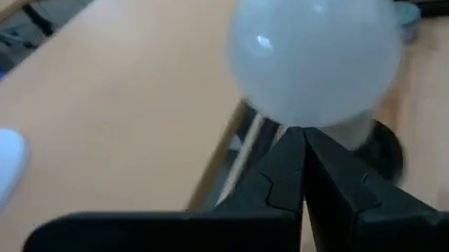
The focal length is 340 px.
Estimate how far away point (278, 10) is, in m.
0.110
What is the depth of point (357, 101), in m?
0.110
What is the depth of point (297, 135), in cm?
9.6
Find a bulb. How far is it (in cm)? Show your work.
Position in the image: (313, 40)
Opposite edges: (228, 41), (402, 41)
Size in the image = 402 − 228 = 174 px
Actual size ≈ 5.9 cm
Depth = focal length × actual size ÷ size in the image = 340 × 5.9 ÷ 174 = 11.5 cm
